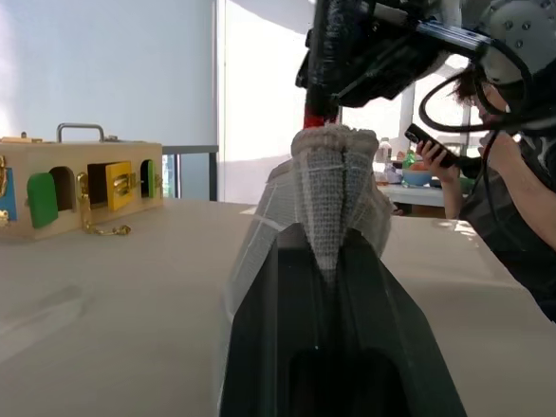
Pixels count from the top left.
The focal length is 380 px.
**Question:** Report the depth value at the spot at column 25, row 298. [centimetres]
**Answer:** Somewhere near 32.2 cm.

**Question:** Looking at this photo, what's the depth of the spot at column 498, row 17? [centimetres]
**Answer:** I'd estimate 26.1 cm.

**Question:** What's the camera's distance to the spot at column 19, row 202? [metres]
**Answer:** Its depth is about 0.489 m.

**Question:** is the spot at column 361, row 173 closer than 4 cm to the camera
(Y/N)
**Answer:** N.

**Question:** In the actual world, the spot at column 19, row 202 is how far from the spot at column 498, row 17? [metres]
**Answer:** The distance is about 0.562 m.

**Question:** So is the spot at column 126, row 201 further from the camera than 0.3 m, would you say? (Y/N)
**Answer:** Y.

